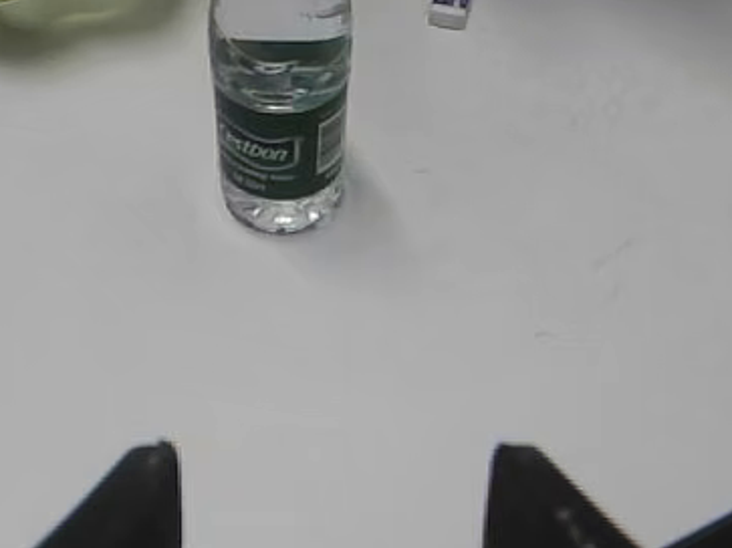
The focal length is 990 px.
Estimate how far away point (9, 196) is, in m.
0.47
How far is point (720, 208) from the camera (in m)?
0.47
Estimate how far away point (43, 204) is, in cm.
46.7
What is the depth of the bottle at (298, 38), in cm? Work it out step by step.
Physical size ≈ 5.4 cm
Edge pixels: (210, 38), (351, 38)
Apparent size = 351 − 210 = 141 px
Distance from the camera = focal length × physical size / apparent size = 990 × 5.4 / 141 = 37.9 cm
